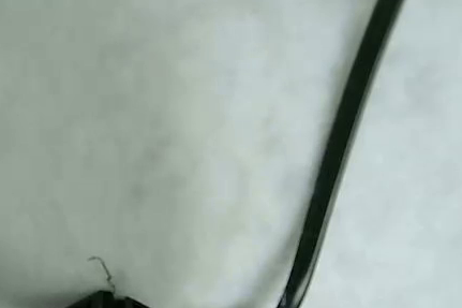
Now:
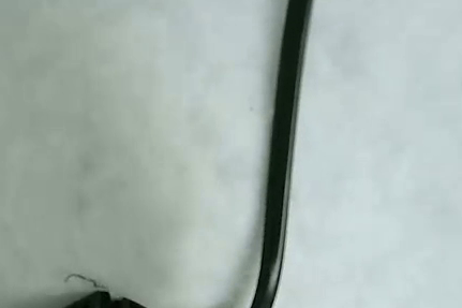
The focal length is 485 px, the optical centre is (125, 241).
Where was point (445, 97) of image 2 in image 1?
out of view
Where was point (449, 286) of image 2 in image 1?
out of view
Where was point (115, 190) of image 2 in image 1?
[173, 185]
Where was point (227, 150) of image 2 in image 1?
[289, 164]
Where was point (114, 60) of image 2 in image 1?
[198, 56]
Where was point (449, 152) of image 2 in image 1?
out of view
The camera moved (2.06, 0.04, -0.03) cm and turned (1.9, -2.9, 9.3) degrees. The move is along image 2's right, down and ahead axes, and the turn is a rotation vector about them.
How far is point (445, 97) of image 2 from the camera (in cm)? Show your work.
Same point in image 1: out of view, so can't triangulate
Depth: about 13.7 cm
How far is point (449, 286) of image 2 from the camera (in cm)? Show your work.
Same point in image 1: out of view, so can't triangulate
Depth: about 15.2 cm
